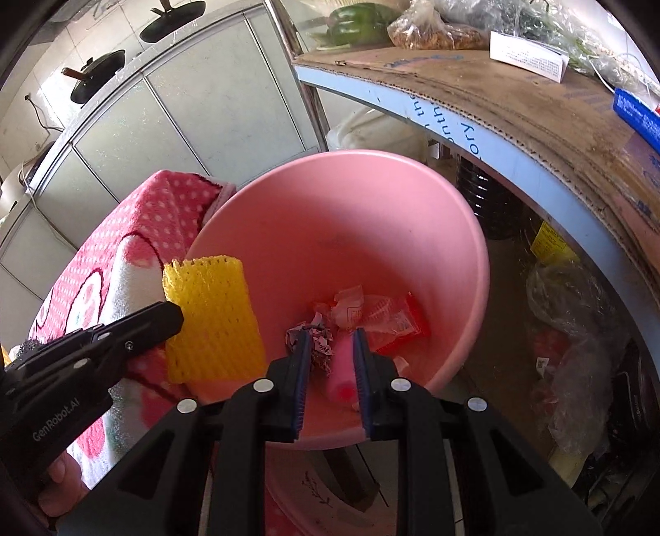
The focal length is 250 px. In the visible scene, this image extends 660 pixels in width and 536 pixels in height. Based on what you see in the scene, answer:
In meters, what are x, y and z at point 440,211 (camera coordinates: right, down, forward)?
(0.078, -0.043, 0.167)

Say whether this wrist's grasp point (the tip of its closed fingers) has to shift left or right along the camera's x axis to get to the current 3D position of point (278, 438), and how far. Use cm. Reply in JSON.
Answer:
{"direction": "left", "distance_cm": 1.8}

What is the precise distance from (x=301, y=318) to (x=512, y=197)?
0.444 meters

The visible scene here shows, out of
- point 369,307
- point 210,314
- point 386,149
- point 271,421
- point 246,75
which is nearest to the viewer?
point 271,421

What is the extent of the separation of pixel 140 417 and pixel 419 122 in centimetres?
27.9

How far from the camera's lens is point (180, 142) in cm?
73.1

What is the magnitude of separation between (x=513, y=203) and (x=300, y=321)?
0.451 m

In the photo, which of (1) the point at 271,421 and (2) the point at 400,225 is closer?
(1) the point at 271,421

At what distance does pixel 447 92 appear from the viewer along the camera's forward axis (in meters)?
0.118

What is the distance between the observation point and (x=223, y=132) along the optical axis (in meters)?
0.783

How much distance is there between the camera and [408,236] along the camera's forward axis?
9.16 inches

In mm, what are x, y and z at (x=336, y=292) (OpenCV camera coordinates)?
(8, 29, 350)

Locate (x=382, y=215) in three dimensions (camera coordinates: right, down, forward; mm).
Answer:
(49, -54, 238)

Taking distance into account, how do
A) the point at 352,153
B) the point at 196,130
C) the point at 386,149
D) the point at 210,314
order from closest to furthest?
the point at 210,314 → the point at 352,153 → the point at 386,149 → the point at 196,130

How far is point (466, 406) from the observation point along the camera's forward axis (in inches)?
2.52

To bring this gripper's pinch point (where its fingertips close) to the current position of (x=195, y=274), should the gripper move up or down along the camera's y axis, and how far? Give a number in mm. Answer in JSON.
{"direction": "up", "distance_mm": 35}

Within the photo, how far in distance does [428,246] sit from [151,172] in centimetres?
102.0

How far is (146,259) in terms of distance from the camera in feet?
0.527

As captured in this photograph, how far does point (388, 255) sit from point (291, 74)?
84.2 centimetres

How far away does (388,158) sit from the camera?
18.2 centimetres

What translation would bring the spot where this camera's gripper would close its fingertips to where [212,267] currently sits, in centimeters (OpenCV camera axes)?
(-7.3, -3.9, 1.3)

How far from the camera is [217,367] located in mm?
131

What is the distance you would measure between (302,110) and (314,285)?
2.728 ft

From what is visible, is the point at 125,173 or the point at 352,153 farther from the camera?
the point at 125,173

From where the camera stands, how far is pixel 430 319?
0.275m

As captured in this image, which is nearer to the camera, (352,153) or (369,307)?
(352,153)

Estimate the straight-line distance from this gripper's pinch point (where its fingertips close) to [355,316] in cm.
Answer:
20.9
